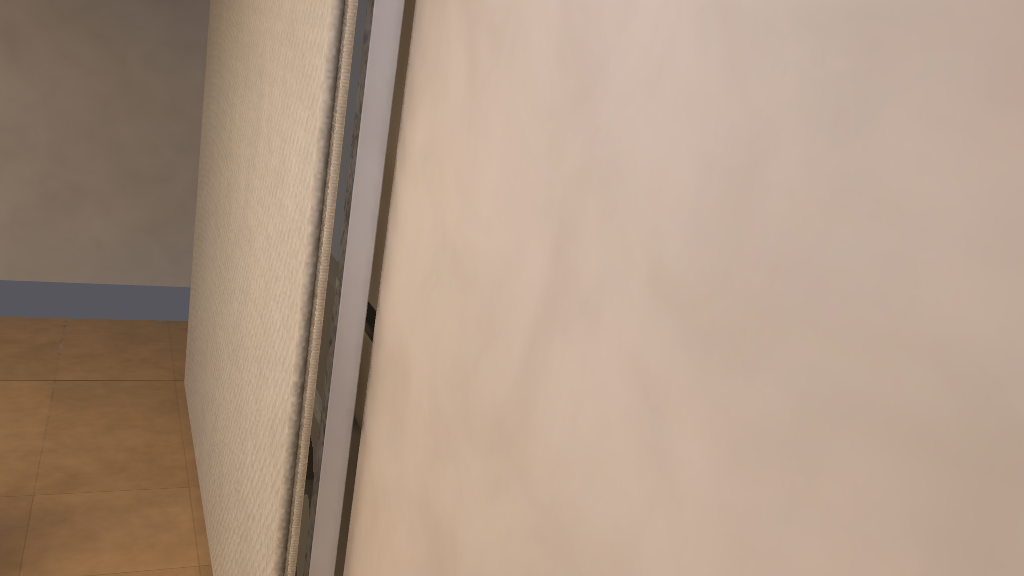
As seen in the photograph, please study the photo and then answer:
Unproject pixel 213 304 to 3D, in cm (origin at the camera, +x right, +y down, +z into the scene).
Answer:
(-120.0, 6.6, 350.9)

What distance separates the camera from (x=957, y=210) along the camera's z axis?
621 mm

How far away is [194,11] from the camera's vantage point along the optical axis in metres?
5.941

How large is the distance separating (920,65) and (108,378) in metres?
4.843

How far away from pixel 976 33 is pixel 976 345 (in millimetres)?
219

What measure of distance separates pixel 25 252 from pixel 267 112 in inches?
174.82

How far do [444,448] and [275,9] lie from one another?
4.701 ft

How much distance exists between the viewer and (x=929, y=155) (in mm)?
644

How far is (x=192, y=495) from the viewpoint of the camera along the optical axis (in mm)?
3761

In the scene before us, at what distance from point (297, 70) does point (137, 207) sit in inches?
183.37

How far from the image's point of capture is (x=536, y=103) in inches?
49.42

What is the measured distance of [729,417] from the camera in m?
0.839

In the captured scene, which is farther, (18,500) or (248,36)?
(18,500)

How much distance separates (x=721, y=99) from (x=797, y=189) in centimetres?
15.0

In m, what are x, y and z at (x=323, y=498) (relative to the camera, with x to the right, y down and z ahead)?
(-0.450, 0.502, 2.082)

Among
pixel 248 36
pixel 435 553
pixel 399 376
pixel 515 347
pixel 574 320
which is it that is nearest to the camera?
pixel 574 320

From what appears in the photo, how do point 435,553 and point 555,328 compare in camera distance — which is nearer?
point 555,328

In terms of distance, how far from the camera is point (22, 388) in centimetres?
447.2

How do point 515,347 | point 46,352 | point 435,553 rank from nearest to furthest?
point 515,347, point 435,553, point 46,352

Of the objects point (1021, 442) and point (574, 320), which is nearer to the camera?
point (1021, 442)

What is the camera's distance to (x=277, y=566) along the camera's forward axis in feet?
6.785

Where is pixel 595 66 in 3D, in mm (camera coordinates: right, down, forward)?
(106, -280, 1103)

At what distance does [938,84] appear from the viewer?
63.9 cm
